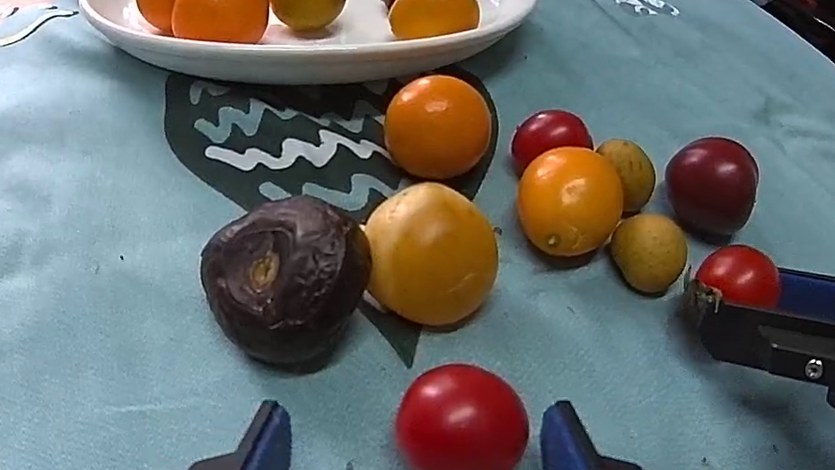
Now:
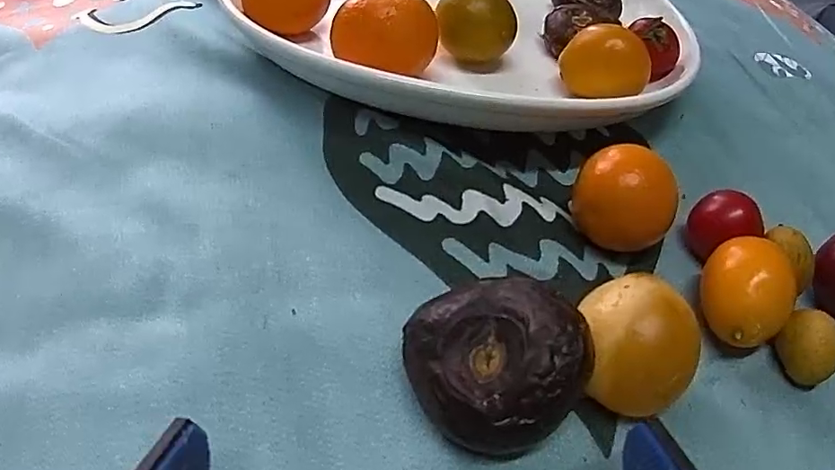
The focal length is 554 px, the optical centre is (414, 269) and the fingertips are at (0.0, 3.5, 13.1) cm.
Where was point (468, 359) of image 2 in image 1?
[248, 272]
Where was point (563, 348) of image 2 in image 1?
[325, 249]
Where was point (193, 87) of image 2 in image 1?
[59, 83]
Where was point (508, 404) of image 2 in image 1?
[279, 307]
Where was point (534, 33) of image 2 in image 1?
out of view
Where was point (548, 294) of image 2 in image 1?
[327, 209]
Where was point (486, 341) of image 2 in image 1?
[264, 254]
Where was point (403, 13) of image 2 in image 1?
out of view
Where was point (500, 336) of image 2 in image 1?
[276, 248]
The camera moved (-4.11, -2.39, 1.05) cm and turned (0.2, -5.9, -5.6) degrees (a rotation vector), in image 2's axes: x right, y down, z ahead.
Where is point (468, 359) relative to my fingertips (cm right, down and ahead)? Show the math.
In image 1: (248, 272)
Lens distortion: small
Corrected for the turn = (248, 272) rotated by (-0.2, 5.9, 5.6) degrees = (309, 261)
Parallax in x = 309 - 468 = -159 px
Pixels from centre = 309 - 414 = -105 px
Depth = (focal length * move right - pixels from centre * move ahead) / parallax = (554 * (-4.11) - (-105) * 1.05) / (-159) = (-2276.94 - (-110.25)) / (-159) = -2166.69 / (-159) = 13.6 cm
Right of the camera = (x - centre x) * depth / focal length = (468 - 414) * 13.6 / 554 = 1.3 cm
Down from the camera = (y - centre y) * depth / focal length = (359 - 269) * 13.6 / 554 = 2.2 cm
Offset = (right, down, depth) - fingertips = (1.3, 2.2, 13.6) - (0.0, 3.5, 13.1) = (1.3, -1.3, 0.5) cm
Between the fingers? maybe
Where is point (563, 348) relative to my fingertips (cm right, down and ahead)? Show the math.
In image 1: (325, 249)
Lens distortion: small
Corrected for the turn = (325, 249) rotated by (-0.2, 5.9, 5.6) degrees = (385, 245)
Parallax in x = 385 - 563 = -178 px
Pixels from centre = 385 - 414 = -29 px
Depth = (focal length * move right - pixels from centre * move ahead) / parallax = (554 * (-4.11) - (-29) * 1.05) / (-178) = (-2276.94 - (-30.45)) / (-178) = -2246.49 / (-178) = 12.6 cm
Right of the camera ~ 3.5 cm
Down from the camera ~ 1.9 cm
Offset = (right, down, depth) - fingertips = (3.5, 1.9, 12.6) - (0.0, 3.5, 13.1) = (3.5, -1.6, -0.5) cm
Between the fingers? maybe
